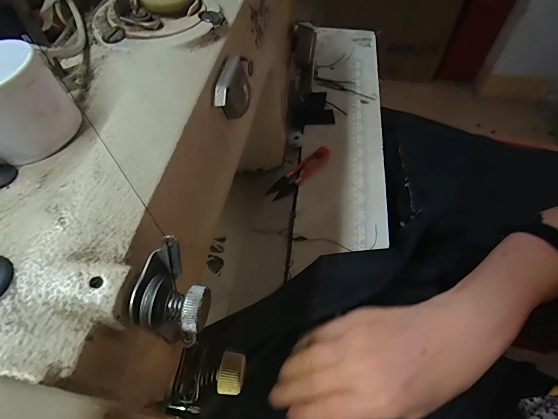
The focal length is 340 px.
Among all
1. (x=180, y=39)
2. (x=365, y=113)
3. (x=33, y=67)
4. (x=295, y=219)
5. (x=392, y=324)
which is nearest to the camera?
(x=33, y=67)

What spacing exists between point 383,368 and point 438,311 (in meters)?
0.059

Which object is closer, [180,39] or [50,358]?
[50,358]

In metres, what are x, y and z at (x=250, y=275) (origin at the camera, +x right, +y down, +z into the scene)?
(-0.030, 0.069, 0.353)

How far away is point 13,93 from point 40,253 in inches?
1.99

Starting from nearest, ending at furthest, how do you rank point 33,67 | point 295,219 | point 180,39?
point 33,67 < point 180,39 < point 295,219

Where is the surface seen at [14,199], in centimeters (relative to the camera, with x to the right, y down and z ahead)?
(-8.8, -0.3, 11.2)

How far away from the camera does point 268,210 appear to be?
0.397 meters

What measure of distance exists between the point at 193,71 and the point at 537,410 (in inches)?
20.66

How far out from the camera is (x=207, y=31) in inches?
6.82

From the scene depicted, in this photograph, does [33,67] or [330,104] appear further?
[330,104]

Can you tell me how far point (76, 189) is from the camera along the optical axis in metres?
0.115

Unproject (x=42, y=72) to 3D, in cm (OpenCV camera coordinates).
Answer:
(-8.1, -4.7, 11.5)

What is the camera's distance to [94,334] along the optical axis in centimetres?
9.6

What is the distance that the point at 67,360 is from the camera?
0.089 meters

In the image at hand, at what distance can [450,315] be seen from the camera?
0.235 metres

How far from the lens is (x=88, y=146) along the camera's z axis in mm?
126

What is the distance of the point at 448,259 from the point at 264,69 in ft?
0.793

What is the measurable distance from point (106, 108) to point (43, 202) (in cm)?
4.8

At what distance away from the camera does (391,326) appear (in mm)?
235

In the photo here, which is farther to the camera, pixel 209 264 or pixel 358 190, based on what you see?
pixel 358 190

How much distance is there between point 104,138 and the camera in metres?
0.129

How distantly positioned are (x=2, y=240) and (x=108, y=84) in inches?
3.13
